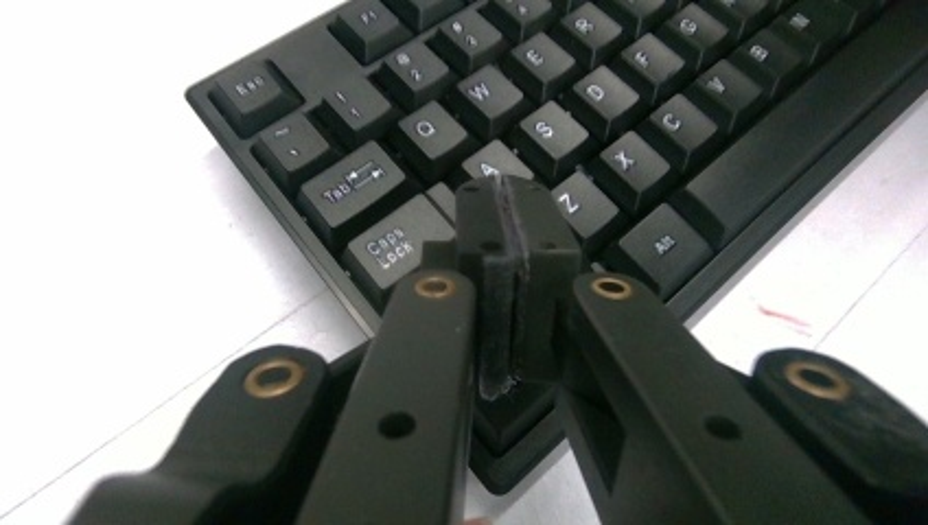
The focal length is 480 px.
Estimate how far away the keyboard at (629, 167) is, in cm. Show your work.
Actual size ~ 15.6 cm
Edges: (239, 167), (841, 167)
Apparent size = 841 - 239 = 602 px
Depth = focal length * actual size / apparent size = 480 * 15.6 / 602 = 12.4 cm
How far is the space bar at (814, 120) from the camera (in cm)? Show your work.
Actual size ~ 1.5 cm
Edges: (793, 97), (833, 140)
Apparent size = sqrt((833 - 793)**2 + (140 - 97)**2) = 59 px
Depth = focal length * actual size / apparent size = 480 * 1.5 / 59 = 12.2 cm
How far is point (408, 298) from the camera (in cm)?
7.1
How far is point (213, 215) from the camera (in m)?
0.129
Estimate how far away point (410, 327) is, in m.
0.065
